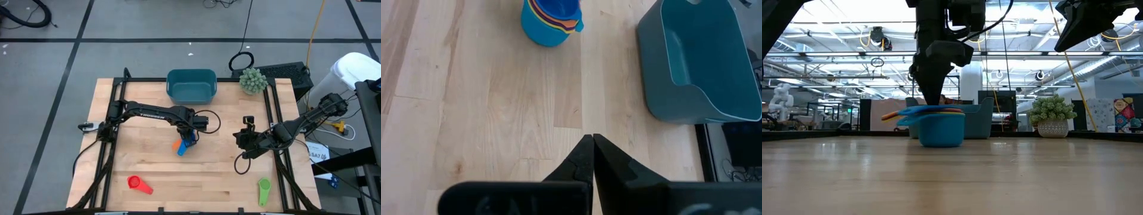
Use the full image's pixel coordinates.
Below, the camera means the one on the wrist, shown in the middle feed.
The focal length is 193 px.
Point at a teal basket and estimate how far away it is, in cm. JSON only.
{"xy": [703, 66], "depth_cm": 44.1}
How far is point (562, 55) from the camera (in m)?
0.322
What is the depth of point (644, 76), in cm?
38.3
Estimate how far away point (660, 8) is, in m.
0.355
